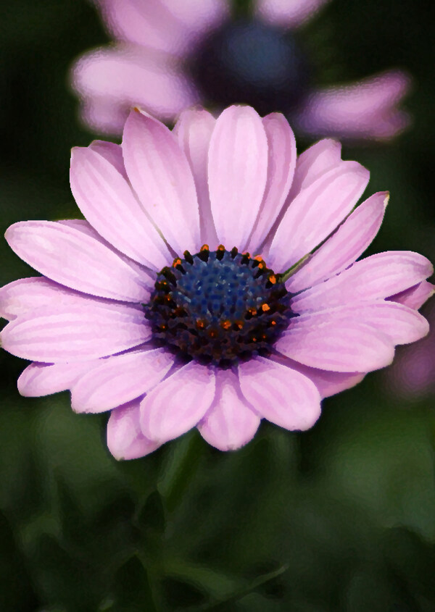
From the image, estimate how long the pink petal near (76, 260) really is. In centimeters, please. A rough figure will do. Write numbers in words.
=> Two centimetres.
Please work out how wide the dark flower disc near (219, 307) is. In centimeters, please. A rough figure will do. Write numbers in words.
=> Two centimetres.
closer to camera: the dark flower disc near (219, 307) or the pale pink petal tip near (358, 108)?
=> The dark flower disc.
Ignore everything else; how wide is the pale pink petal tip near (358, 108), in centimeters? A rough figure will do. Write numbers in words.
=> One centimetre.
